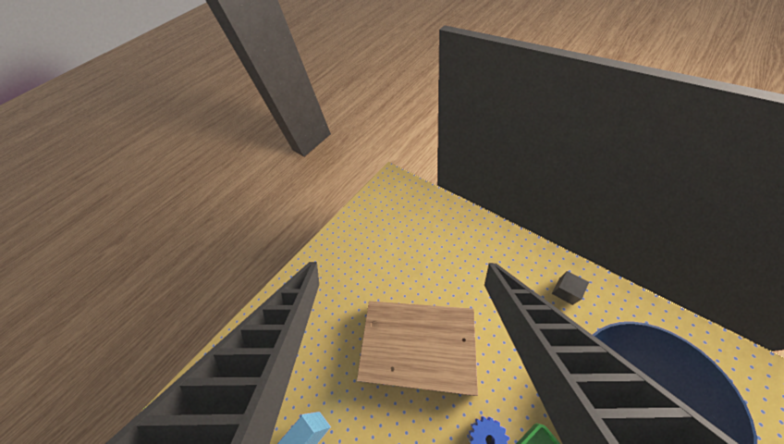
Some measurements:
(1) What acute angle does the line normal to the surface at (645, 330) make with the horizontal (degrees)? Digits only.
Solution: 29
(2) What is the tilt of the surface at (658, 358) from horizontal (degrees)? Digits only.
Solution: 40
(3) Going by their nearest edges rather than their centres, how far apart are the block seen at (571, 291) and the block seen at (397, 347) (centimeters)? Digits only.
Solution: 13.3
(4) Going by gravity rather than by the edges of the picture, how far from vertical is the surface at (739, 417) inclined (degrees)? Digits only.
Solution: 27
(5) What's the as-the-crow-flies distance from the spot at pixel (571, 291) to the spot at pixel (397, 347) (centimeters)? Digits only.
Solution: 27.4
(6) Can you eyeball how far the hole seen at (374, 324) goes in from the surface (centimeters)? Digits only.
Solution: 0.3
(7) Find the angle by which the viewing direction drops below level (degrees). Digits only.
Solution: 57
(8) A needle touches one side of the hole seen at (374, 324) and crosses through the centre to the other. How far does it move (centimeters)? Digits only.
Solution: 1.1
